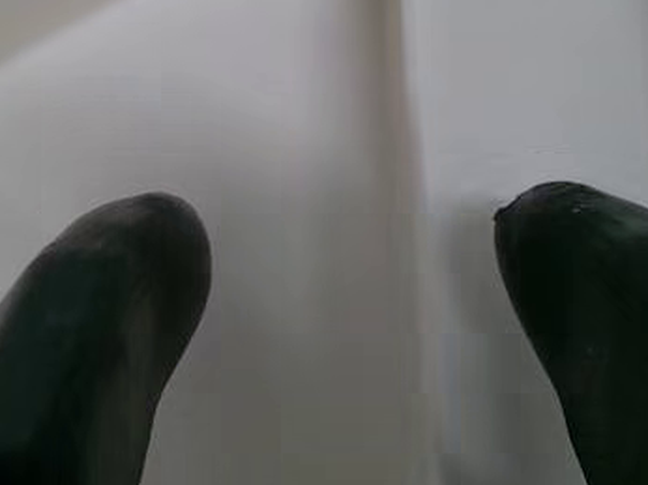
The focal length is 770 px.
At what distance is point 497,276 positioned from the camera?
11.0cm

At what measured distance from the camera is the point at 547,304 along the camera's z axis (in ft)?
0.298

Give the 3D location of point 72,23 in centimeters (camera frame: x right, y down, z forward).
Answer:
(-5.0, -4.4, 14.6)

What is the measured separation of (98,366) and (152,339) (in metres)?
0.015

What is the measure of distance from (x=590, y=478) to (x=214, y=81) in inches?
3.64

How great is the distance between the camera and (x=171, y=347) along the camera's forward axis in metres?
0.087

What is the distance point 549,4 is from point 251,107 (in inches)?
2.16

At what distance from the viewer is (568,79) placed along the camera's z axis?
125 mm

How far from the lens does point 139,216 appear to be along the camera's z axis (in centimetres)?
8.5

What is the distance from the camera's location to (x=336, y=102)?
13.5cm

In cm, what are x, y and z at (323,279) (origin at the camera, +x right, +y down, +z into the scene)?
(0.0, 0.6, 11.9)

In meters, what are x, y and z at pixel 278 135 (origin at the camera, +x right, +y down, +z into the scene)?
(-0.008, -0.019, 0.134)

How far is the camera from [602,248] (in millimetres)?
79

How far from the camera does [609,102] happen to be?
0.123 meters

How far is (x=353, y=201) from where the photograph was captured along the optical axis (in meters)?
0.126
